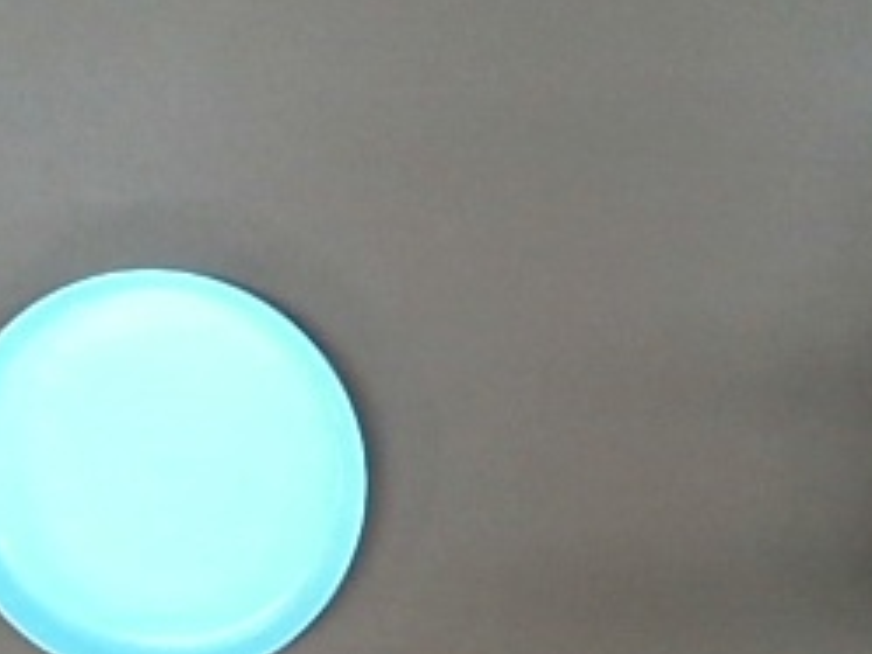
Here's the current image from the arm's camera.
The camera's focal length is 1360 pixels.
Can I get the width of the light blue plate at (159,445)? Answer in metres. The real-world width of the light blue plate at (159,445) is close to 0.187 m.
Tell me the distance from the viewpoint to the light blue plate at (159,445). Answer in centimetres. The light blue plate at (159,445) is at a depth of 61.0 cm.
